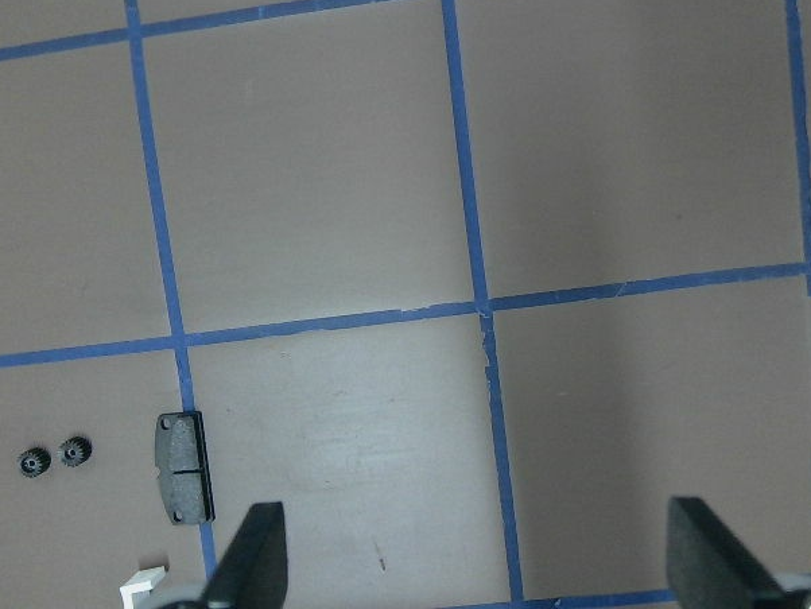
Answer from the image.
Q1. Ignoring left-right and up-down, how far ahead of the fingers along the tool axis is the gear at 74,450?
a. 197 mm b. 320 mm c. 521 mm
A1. b

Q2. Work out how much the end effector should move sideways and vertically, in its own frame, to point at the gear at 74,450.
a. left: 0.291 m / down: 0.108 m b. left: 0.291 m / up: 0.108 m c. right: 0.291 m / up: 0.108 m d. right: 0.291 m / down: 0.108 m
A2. a

